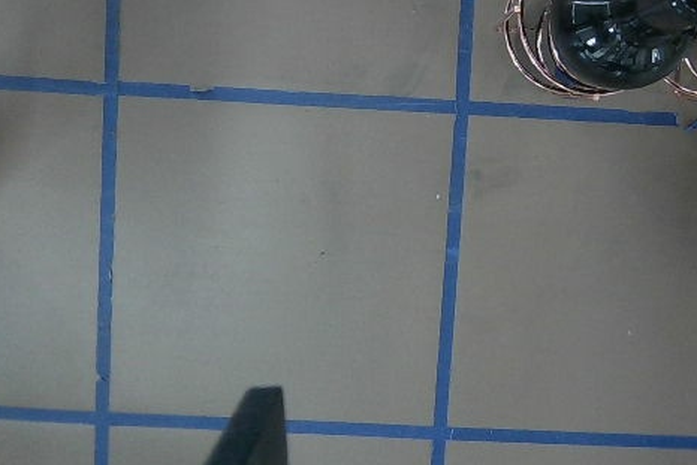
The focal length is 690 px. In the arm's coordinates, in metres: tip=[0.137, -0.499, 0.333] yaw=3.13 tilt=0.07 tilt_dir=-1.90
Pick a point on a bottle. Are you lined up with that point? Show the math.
Bottle: at (627, 11)
Going straight down, the gripper lands at: (448, 211)
Gap right in the picture ~ 0.072 m
Gap up in the picture ~ 0.110 m
Picture right, in the arm's axes = (cos(yaw), sin(yaw)) = (cos(3.13), sin(3.13)) = (-1.000, 0.012)
Picture up, in the arm's axes = (-sin(yaw), cos(yaw)) = (-0.012, -1.000)
Move = gap right * picture right + gap up * picture up = 0.072 * (-1.000, 0.012) + 0.110 * (-0.012, -1.000) = (-0.073, -0.109) m
Goal = tip + move = (0.137, -0.499) + (-0.073, -0.109) = (0.064, -0.608) m
Distance to move = sqrt((-0.073)**2 + (-0.109)**2) = 0.131 m
Lined up (within 0.02 m)? 0.131 >= 0.02, so no
